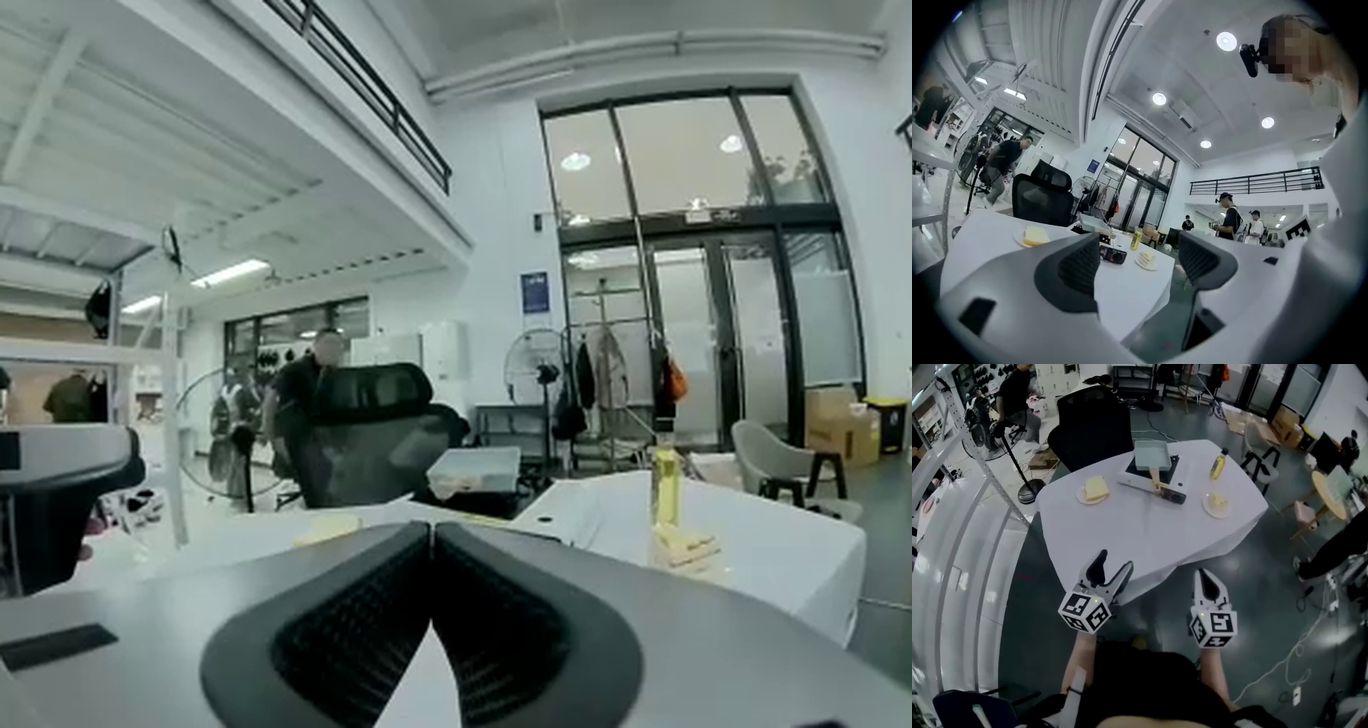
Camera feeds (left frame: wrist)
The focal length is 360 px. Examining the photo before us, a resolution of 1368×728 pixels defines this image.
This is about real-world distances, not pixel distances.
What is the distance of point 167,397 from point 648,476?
1543mm

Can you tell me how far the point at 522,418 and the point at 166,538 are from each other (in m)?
3.54

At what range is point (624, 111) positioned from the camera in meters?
3.82

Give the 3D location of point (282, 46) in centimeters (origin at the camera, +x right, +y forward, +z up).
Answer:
(-81.7, 127.3, 152.6)

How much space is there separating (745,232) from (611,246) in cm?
157.5

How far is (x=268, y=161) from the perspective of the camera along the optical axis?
2.15 metres

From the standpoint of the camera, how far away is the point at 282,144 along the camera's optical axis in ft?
5.67

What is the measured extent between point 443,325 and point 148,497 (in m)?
3.69

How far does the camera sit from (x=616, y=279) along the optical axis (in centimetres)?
379.6

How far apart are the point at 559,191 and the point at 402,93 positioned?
2.15 m

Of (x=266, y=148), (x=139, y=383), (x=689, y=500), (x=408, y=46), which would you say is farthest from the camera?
(x=139, y=383)

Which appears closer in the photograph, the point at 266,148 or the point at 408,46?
the point at 266,148

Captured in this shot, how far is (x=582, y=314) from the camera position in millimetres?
3888

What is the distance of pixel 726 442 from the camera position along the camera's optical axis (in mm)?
3362

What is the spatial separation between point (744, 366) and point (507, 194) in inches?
128.68

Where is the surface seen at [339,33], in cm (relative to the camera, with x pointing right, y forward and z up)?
(-85.2, 206.4, 250.0)

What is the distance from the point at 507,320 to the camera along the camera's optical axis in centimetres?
394.9

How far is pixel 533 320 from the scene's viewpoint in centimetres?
384.3

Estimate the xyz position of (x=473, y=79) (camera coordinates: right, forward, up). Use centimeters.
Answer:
(25.7, 374.5, 349.5)

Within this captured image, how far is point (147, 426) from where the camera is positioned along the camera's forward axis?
4.87 metres

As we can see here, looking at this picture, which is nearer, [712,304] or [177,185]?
[177,185]

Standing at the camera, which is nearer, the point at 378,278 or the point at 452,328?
the point at 452,328

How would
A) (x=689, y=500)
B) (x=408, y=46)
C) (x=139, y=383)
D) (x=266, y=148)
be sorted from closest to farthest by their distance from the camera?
(x=689, y=500) → (x=266, y=148) → (x=408, y=46) → (x=139, y=383)
